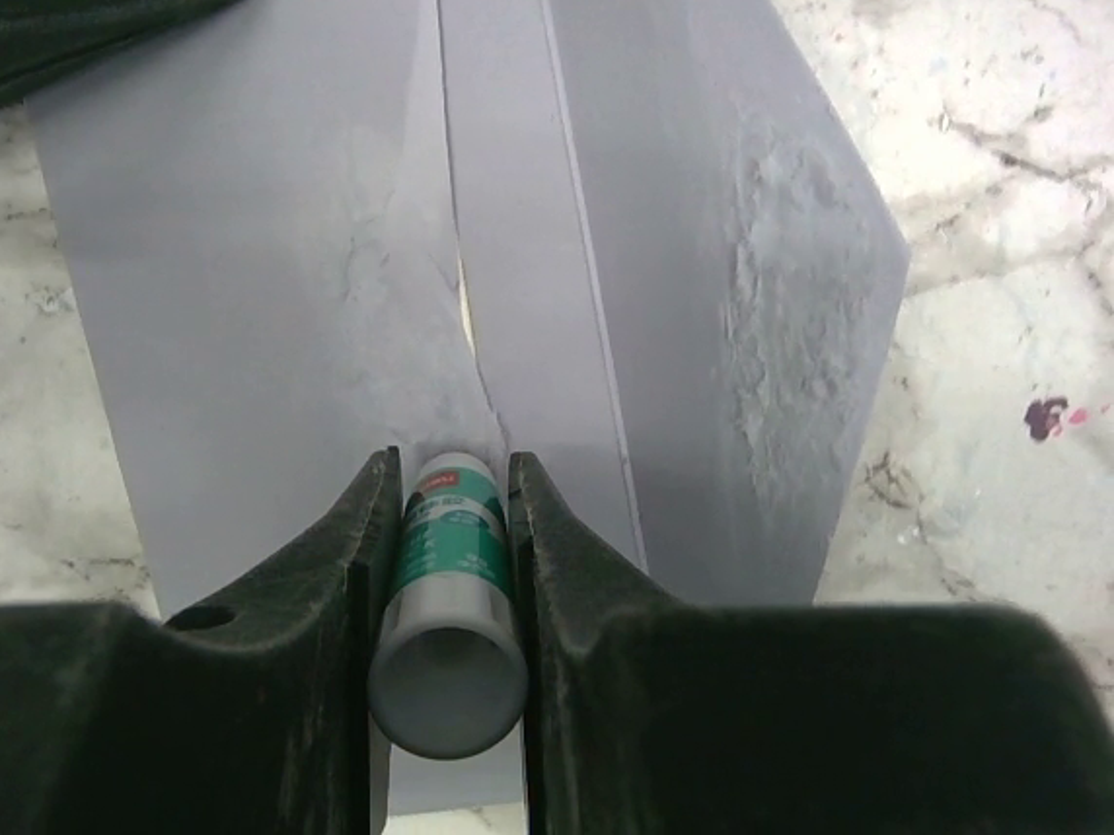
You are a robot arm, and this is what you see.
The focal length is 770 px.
- object width the small white-and-green glue stick located at 448,573: 0.7 inches
- larger camera distance the envelope located at 686,232 or the small white-and-green glue stick located at 448,573: the envelope
- range the envelope located at 686,232 to the small white-and-green glue stick located at 448,573: 3.5 inches
